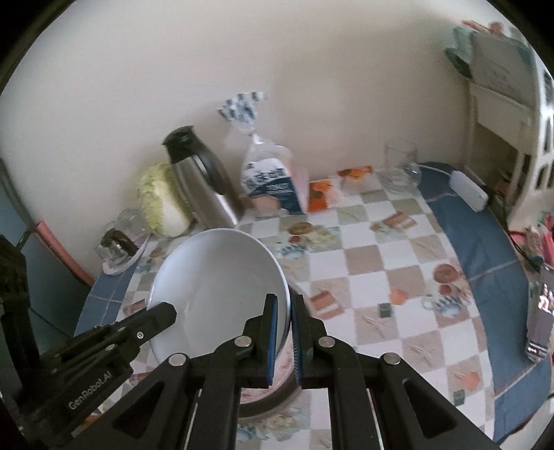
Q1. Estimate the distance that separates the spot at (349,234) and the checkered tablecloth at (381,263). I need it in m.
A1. Around 0.091 m.

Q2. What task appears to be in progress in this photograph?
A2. Handling a white dish

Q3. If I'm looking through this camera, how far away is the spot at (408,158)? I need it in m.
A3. 0.378 m from the camera.

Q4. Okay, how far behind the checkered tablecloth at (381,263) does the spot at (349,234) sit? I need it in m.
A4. Estimated 0.063 m.

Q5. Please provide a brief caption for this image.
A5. Robotic gripper at a cluttered dining table

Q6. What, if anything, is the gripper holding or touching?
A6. The gripper appears to be holding a round white dish by its edge.

